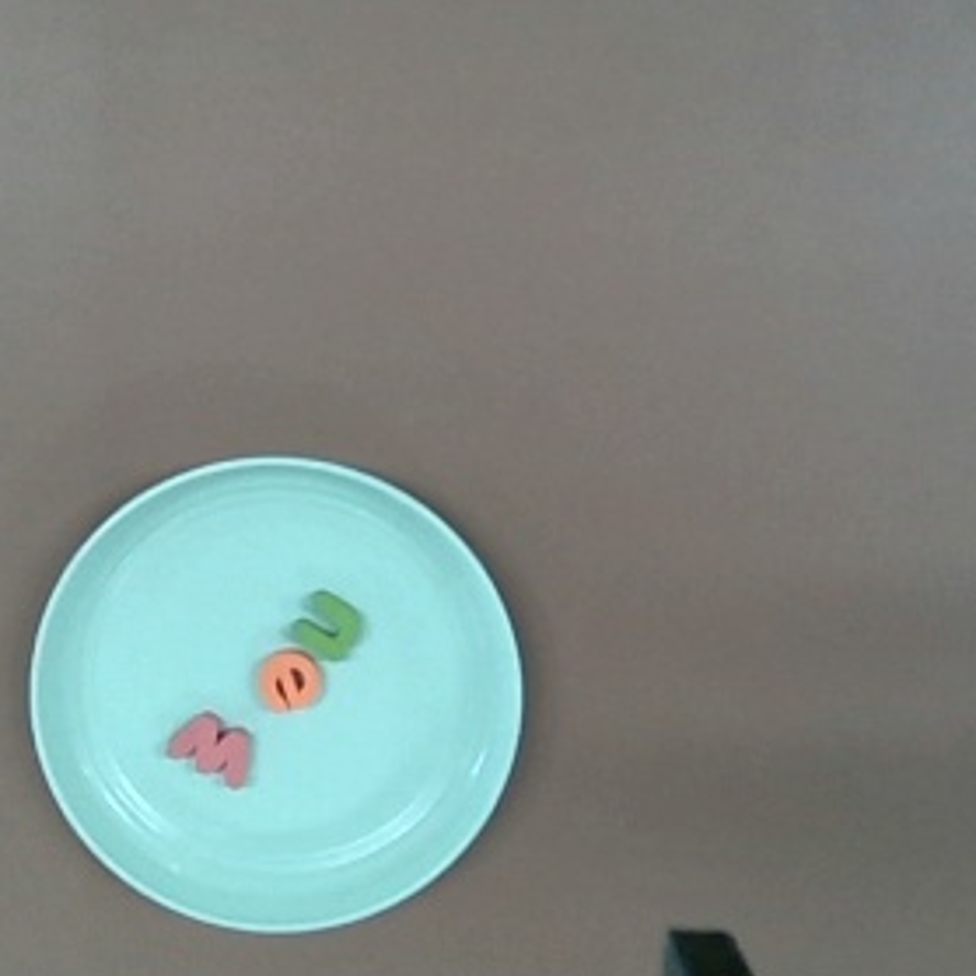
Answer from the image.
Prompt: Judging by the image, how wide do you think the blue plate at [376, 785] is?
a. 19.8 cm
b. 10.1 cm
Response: a

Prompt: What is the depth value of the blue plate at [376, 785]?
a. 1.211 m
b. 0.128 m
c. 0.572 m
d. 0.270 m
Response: c

